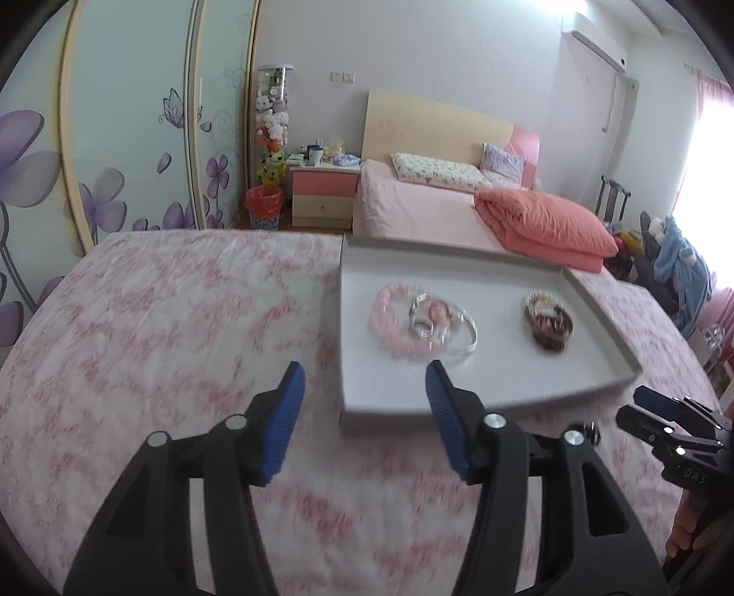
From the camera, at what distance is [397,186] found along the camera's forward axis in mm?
1548

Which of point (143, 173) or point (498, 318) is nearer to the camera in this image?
point (498, 318)

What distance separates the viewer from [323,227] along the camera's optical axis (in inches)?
76.92

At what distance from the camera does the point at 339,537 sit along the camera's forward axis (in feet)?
0.378

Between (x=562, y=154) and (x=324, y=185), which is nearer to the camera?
(x=324, y=185)

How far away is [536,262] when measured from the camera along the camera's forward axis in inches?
13.41

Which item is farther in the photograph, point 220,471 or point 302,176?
point 302,176

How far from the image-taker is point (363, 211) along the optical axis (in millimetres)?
1437

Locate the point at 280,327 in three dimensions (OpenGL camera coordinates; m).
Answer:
(-0.074, -0.025, -0.235)

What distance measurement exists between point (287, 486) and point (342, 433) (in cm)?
5.2

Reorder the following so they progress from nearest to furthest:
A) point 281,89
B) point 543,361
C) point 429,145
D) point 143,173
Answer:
point 543,361
point 143,173
point 281,89
point 429,145

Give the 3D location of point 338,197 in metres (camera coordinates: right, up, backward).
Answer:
(-0.186, 0.691, -1.827)

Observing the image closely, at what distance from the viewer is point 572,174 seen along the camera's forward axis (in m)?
2.046

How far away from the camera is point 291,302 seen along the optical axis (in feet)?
0.856

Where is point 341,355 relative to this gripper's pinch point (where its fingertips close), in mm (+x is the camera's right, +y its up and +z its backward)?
(-16, -3, -55)

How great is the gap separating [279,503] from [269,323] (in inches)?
5.94

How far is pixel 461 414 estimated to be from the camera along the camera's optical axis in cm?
7.9

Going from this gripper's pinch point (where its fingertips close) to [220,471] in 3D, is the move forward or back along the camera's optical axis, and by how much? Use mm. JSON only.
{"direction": "back", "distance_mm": 77}

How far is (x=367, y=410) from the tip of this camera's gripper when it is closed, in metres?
0.033

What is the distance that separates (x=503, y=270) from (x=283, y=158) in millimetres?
1862

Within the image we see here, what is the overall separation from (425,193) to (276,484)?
1.618m

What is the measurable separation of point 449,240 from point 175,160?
1.297 meters

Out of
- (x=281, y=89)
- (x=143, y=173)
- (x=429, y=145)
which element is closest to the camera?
(x=143, y=173)

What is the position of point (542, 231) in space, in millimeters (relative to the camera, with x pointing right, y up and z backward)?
(761, 291, -1016)

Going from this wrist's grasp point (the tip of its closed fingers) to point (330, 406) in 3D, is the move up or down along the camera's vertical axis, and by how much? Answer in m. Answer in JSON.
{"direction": "down", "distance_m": 0.040}

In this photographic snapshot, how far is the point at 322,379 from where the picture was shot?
201 millimetres

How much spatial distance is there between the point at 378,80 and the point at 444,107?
20.67 inches
